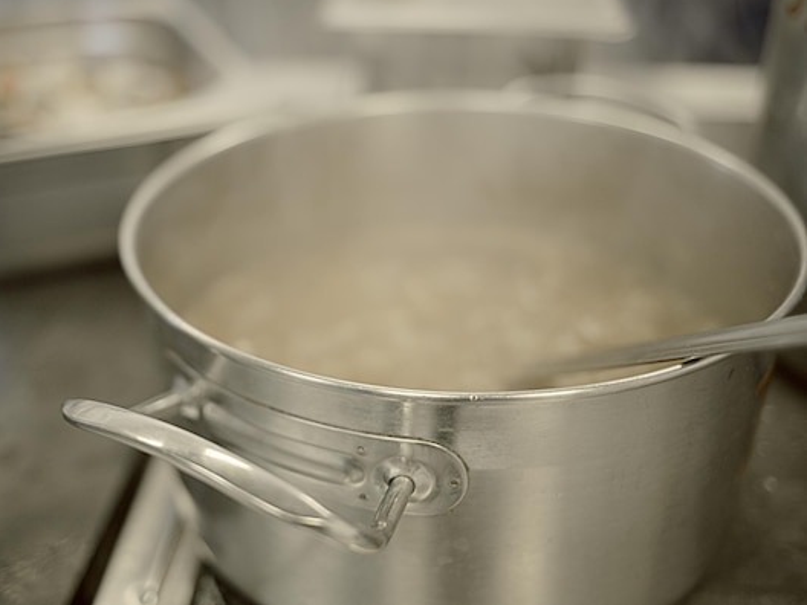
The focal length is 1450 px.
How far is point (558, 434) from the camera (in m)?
0.496
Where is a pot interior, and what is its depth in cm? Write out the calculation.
Location: (459, 222)
Endpoints: (124, 245), (798, 236)
Apparent span = sqrt((798 - 124)**2 + (245 - 236)**2) = 674 px
Actual span ~ 32.0 cm
Distance from the camera = focal length * actual span / apparent span = 1450 * 32.0 / 674 = 68.8 cm
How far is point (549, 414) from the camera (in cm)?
49.3
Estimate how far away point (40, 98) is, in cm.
83.0
